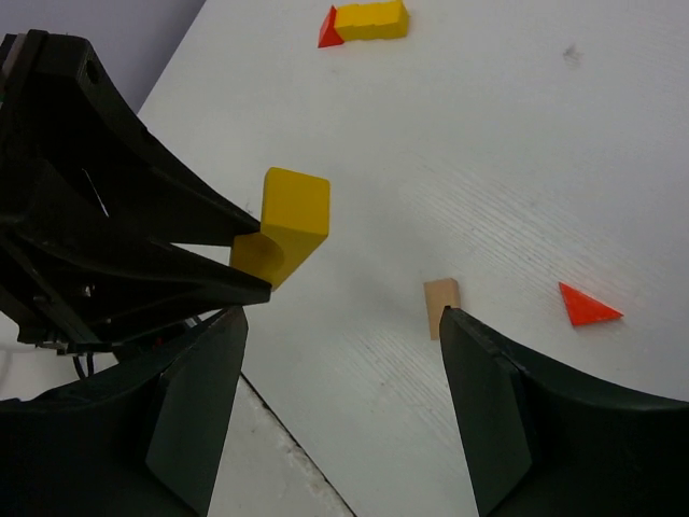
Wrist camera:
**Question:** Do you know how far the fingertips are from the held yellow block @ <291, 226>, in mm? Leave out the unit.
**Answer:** 36

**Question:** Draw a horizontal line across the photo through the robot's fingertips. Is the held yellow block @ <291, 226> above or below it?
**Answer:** above

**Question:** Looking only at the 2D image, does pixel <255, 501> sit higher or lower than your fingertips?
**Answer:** lower

